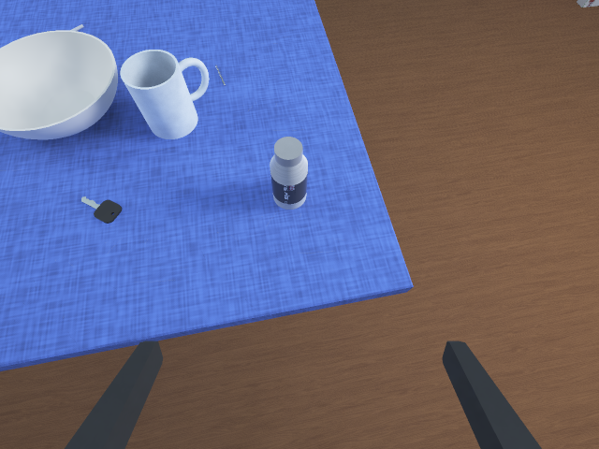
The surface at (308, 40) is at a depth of 56.1 cm.
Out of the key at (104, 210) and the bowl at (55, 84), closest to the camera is the key.
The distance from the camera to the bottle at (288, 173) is 35.4 cm.
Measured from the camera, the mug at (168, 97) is 40.7 cm away.
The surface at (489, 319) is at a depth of 129.1 cm.
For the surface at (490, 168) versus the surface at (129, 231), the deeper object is the surface at (490, 168).
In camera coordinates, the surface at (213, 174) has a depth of 44.3 cm.
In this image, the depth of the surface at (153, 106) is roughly 41.0 cm.
